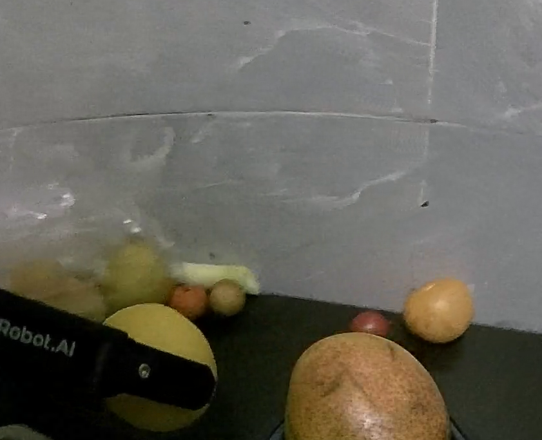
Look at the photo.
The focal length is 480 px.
Prompt: I'd like to know the distance between the spot at pixel (x=500, y=176) and the spot at pixel (x=314, y=271). Give it in centimeters. Just the number.
Response: 16

Prompt: What's the z-distance of the spot at pixel (x=314, y=271) from the camera? Give it in centimeters. Just the number.
Response: 37

Prompt: Is it the spot at pixel (x=417, y=86) or the spot at pixel (x=183, y=178) that's closer to the camera?
Response: spot at pixel (x=417, y=86)

Prompt: Using depth, how far is the spot at pixel (x=156, y=105) from the spot at pixel (x=170, y=62)? Give it in centimeters. Just the number.
Response: 4

Prompt: what is distance of the spot at pixel (x=170, y=62) to the camera
Give it in centimeters. Just the number.
Response: 34

Prompt: Is the spot at pixel (x=500, y=176) nearer to the point the photo was taken from than the spot at pixel (x=156, y=105)?
Response: yes

Prompt: does the spot at pixel (x=11, y=429) sit further than 50 cm away from the lens
Response: no

Prompt: How far is it from the spot at pixel (x=417, y=86) over to the spot at pixel (x=11, y=429)? Give it in centimeters. Just the number.
Response: 33

